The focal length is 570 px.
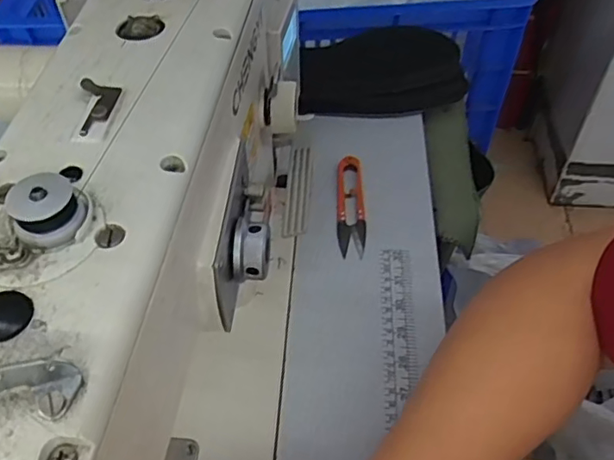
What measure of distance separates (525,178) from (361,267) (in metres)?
1.287

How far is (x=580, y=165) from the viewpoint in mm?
1516

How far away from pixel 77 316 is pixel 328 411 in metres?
0.256

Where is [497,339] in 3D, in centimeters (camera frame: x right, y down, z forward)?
(10.5, 6.1, 32.2)

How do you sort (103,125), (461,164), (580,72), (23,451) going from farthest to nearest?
(580,72) → (461,164) → (103,125) → (23,451)

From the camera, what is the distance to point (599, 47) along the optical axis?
136.2 centimetres

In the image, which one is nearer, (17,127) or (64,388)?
(64,388)

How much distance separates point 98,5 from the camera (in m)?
0.339

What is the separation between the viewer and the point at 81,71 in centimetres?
29.9

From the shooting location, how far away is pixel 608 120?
4.600ft

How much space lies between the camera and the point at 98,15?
13.14 inches

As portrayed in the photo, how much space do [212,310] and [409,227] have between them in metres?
0.271

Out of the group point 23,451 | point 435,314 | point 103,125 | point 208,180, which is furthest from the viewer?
point 435,314

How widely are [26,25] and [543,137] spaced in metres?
1.352

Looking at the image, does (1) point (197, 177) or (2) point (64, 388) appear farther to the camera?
(1) point (197, 177)

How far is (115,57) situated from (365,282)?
275 mm

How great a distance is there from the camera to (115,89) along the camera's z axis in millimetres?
285

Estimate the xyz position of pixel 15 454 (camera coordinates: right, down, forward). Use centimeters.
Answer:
(-8.8, 6.8, 16.9)

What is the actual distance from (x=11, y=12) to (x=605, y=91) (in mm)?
1239

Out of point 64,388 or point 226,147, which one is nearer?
point 64,388

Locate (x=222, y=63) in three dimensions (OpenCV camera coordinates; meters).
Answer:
(-0.048, -0.095, 0.322)

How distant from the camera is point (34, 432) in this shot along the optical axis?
0.173 m

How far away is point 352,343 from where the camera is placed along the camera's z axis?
45.0 cm
